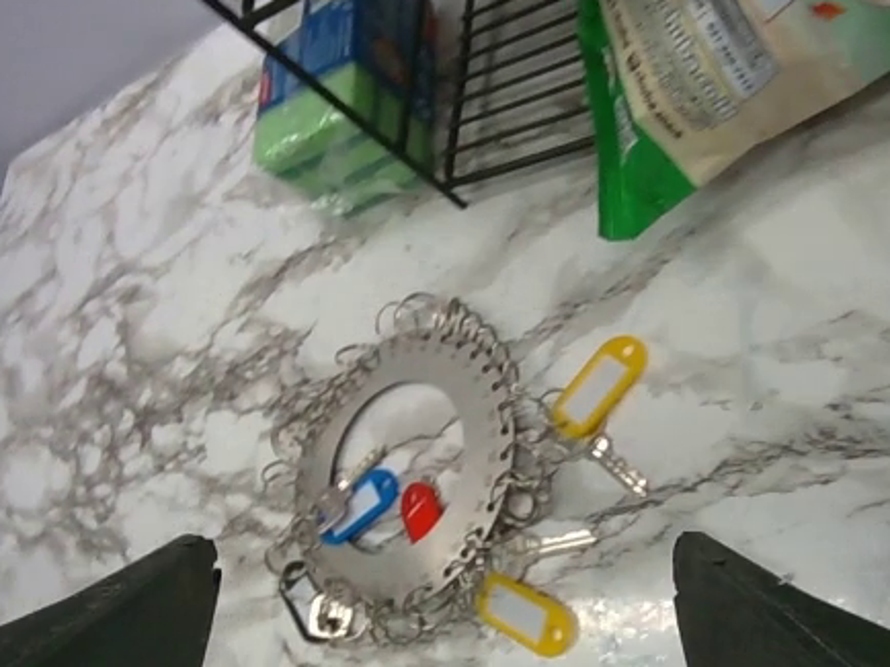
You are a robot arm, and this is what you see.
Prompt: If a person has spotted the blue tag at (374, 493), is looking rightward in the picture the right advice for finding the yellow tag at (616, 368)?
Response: yes

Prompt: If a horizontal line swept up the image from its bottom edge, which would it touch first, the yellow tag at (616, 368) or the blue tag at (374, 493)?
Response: the blue tag

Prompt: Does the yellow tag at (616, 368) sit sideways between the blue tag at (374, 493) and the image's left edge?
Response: no

